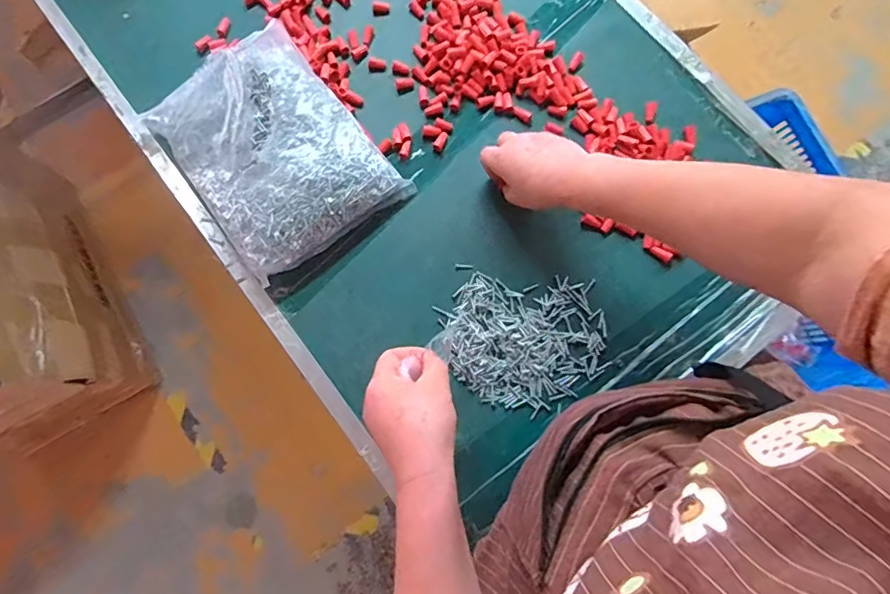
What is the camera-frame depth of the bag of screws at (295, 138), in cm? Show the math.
Edge pixels: (209, 54), (340, 239)
Real span parallel to the image plane ≈ 25.8 cm
Span in the image = √((340 - 209)² + (239 - 54)²) = 227 px
Focal length ≈ 510 px
Depth = focal length · real span / span in the image = 510 · 25.8 / 227 = 58.0 cm
